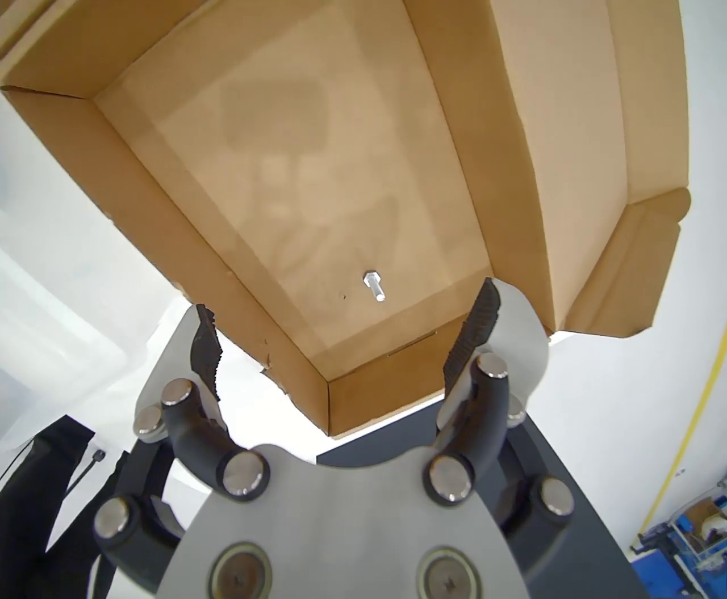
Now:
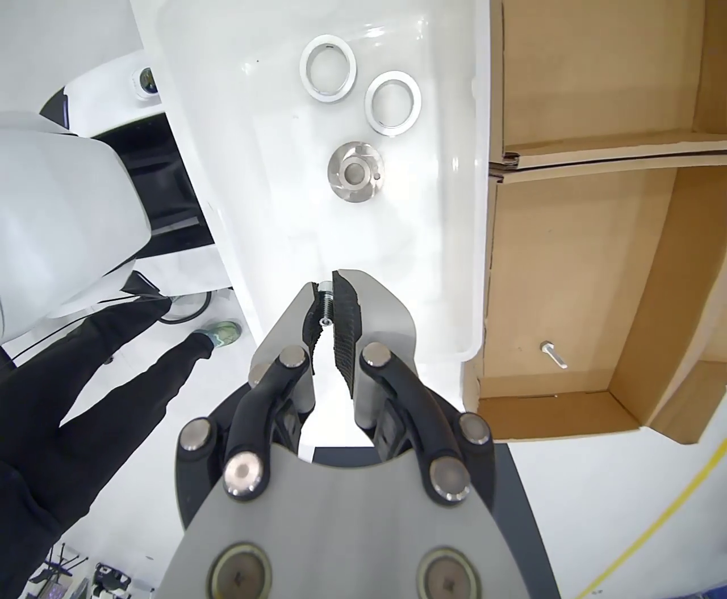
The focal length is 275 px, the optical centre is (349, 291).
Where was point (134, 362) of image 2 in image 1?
hidden
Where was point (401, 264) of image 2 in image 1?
[104, 257]
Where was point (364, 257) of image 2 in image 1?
[60, 269]
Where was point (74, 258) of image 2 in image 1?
out of view
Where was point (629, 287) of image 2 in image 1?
[431, 144]
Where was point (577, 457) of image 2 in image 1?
[597, 358]
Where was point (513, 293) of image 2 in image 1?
[273, 229]
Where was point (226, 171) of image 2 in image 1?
out of view
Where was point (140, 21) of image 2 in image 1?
out of view
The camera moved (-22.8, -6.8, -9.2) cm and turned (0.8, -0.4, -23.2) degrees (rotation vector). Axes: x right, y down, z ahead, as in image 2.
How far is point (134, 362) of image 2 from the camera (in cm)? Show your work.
In image 1: hidden, so can't triangulate
Depth ~ 152.5 cm
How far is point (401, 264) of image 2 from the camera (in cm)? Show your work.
In image 1: (104, 257)
Lens distortion: small
With the camera's turn undone = (104, 257) rotated by (-0.8, 0.4, 23.2) degrees = (140, 169)
Disparity in x = 140 - 401 = -261 px
Pixels from centre = 140 - 349 = -209 px
Depth = (focal length * move right - pixels from centre * move ahead) / disparity = (275 * (-22.8) - (-209) * (-9.2)) / (-261) = (-6270 - 1922.8) / (-261) = -8192.8 / (-261) = 31.4 cm
